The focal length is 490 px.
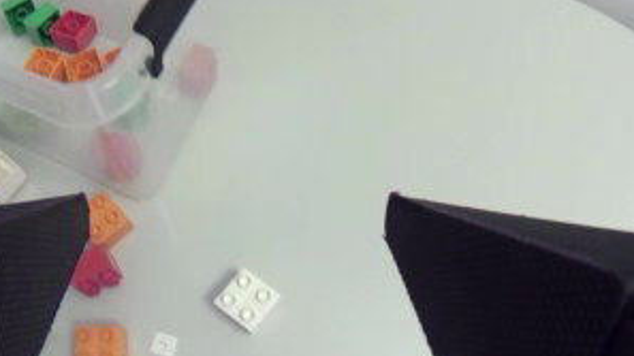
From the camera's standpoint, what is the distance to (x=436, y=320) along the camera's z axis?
9.0cm

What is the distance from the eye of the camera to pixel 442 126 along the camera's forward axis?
1.320ft

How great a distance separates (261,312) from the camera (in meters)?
0.31

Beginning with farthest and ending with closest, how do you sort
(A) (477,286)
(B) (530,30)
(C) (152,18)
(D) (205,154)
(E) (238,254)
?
(B) (530,30) > (D) (205,154) > (E) (238,254) > (C) (152,18) > (A) (477,286)

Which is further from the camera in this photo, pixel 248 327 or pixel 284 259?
pixel 284 259

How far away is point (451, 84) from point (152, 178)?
0.27 meters

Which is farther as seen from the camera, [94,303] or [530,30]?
[530,30]

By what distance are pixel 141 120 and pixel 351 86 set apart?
20.4 cm

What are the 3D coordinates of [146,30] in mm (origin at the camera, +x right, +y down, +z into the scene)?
(-73, -62, 191)

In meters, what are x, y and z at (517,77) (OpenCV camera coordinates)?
(0.196, -0.088, 0.434)

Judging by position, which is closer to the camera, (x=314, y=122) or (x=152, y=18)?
(x=152, y=18)

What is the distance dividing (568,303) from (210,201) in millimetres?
318

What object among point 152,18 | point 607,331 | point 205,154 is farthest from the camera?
point 205,154

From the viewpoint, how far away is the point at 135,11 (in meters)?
0.37

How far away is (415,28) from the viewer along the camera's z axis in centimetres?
44.7

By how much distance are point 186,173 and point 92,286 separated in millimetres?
113

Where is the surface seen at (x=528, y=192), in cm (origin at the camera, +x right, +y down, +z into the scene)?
(17.8, 1.9, 38.3)

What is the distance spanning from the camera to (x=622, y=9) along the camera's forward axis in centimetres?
51.4

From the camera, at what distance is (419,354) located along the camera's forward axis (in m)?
0.32

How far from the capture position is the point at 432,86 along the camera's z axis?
0.42 metres

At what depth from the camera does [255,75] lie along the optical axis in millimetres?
405

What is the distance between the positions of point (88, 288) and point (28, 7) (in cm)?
28.2

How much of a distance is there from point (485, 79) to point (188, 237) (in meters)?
0.29
